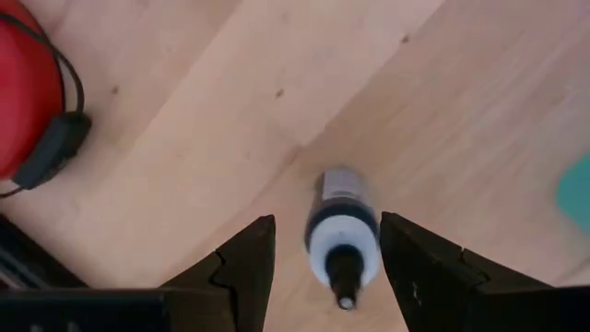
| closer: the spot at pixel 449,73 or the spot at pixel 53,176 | The spot at pixel 449,73. |
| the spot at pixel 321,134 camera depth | 19.9 cm. |
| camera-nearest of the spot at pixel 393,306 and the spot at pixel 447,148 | The spot at pixel 447,148. |
